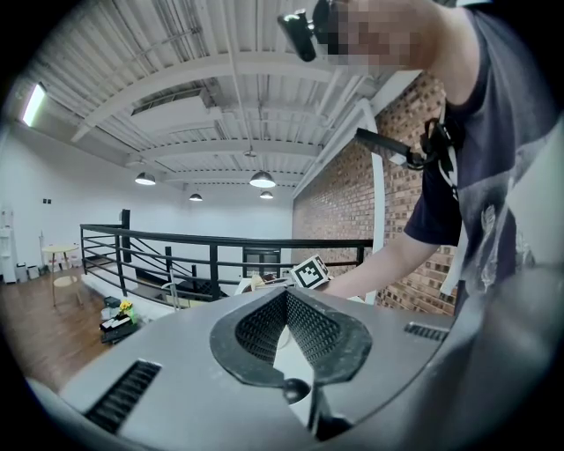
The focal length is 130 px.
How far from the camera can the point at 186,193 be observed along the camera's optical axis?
5.05 metres

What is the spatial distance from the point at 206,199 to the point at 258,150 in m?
3.87

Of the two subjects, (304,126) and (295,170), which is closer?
(304,126)

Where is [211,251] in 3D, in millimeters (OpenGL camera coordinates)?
(-625, -237, -1059)

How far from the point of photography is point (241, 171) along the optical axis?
436.7 cm

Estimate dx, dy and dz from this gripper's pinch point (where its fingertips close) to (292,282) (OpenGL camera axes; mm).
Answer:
(12, -94, -209)

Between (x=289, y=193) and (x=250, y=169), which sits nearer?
(x=250, y=169)

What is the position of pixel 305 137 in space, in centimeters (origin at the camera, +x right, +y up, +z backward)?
(44.8, 182.5, -250.2)

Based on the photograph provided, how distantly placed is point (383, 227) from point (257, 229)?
16.262 ft

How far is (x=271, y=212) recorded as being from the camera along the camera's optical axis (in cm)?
558.5

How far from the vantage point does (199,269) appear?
4.99 meters

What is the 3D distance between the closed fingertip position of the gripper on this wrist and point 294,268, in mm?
209

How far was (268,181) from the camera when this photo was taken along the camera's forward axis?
94.87 inches

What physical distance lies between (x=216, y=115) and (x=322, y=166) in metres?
2.19

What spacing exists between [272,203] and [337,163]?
3765 millimetres

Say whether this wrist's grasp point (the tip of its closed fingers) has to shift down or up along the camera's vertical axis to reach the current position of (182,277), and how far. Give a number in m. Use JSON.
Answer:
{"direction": "down", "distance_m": 0.455}

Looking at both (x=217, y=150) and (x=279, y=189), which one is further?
(x=279, y=189)

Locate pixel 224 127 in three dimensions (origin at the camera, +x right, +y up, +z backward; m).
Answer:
(-1.169, 1.901, -2.137)

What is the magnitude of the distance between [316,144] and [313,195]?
4.061 feet

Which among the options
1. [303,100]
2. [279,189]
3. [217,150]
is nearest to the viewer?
[303,100]

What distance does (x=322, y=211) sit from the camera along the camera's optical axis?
2.75 metres

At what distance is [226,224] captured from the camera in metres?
5.38

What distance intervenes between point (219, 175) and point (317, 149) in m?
3.40

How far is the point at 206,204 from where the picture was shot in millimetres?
5249

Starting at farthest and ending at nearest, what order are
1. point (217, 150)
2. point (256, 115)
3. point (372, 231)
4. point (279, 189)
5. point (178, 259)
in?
point (279, 189) → point (217, 150) → point (256, 115) → point (372, 231) → point (178, 259)

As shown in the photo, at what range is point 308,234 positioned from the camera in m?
3.62

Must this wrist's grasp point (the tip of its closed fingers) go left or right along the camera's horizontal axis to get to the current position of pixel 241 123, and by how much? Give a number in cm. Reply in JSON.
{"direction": "left", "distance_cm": 81.3}
